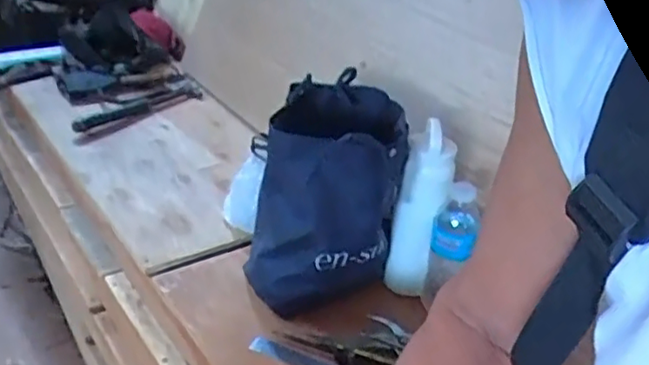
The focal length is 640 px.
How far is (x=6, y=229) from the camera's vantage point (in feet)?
4.683

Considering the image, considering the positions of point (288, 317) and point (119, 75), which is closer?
point (288, 317)

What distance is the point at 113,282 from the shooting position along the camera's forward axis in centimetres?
92.8

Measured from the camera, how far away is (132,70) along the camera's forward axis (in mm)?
1322

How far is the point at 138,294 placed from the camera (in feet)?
2.865

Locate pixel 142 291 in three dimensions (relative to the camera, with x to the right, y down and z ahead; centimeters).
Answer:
(-25.0, 15.0, 87.0)

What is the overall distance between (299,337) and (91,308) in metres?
0.381

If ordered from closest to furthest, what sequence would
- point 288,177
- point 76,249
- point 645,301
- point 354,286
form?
point 645,301 → point 288,177 → point 354,286 → point 76,249

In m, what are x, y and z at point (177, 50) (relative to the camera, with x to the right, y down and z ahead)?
(-0.354, -0.316, 1.525)

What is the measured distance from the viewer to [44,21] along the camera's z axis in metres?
1.948

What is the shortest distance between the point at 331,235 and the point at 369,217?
0.160 ft

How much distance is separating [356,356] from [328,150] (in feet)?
0.780

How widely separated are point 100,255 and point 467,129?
575 millimetres

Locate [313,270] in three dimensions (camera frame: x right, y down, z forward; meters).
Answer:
(-0.013, 0.105, 0.758)

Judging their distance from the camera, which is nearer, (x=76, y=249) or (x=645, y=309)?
(x=645, y=309)

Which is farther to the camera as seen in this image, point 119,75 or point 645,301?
point 119,75

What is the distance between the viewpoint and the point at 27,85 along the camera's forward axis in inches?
52.06

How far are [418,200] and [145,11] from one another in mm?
1060

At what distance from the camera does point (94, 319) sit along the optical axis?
0.928m

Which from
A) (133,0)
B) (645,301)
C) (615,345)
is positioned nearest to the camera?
(645,301)

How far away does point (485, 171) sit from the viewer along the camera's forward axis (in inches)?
32.54

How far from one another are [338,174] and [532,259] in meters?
0.382

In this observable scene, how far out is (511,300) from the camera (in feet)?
1.211
